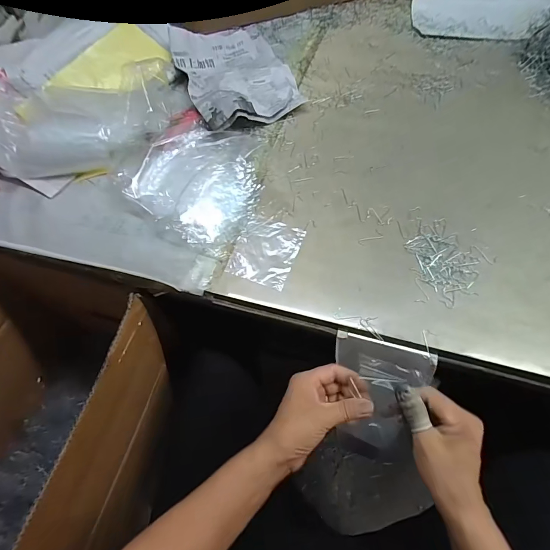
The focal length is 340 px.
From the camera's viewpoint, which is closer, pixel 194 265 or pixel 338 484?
pixel 194 265

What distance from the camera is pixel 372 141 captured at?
1.874ft

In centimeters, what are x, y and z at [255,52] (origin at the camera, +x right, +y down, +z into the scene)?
(-4.1, -46.5, 72.1)

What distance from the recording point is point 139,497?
0.546 meters

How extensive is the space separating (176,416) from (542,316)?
1.825ft

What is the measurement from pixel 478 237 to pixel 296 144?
318 millimetres

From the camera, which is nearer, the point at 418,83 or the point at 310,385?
the point at 310,385

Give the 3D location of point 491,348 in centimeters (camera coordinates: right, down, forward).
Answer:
(25.0, 8.4, 39.8)

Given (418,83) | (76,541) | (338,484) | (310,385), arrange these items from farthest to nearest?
(338,484)
(418,83)
(76,541)
(310,385)

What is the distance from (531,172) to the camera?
0.518 meters

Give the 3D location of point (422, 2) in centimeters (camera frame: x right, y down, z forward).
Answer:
(33.6, -62.1, 78.4)

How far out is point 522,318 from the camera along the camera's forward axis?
16.41 inches

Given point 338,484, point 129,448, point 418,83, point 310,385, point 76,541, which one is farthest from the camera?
point 338,484

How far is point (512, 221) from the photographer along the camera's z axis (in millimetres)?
482

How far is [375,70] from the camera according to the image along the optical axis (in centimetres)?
67.6

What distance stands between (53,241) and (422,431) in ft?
1.750

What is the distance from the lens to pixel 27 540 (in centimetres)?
35.3

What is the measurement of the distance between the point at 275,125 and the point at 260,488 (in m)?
0.552

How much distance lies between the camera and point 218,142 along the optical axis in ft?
1.933

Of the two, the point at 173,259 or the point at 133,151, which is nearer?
the point at 173,259

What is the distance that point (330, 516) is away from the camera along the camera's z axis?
3.123 ft

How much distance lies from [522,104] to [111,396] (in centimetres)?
80.2

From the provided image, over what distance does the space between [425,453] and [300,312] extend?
0.197 metres
